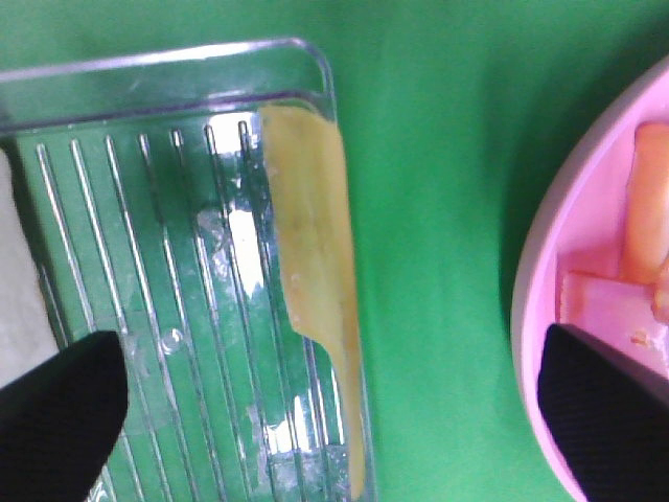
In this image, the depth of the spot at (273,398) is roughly 20.5 centimeters.
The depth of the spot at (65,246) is 18.1 centimeters.
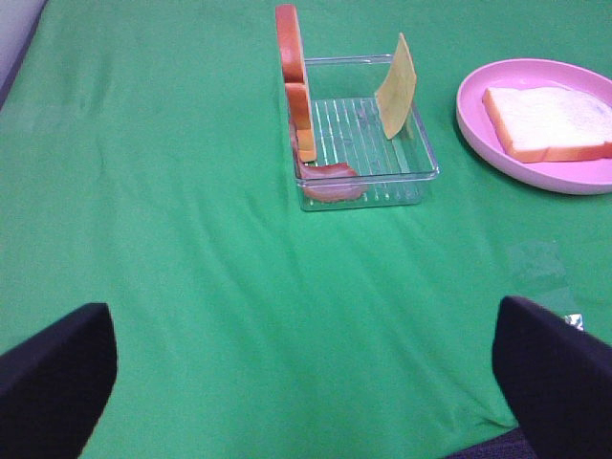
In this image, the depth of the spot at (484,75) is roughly 56.5 centimeters.
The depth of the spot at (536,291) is 40.8 centimeters.
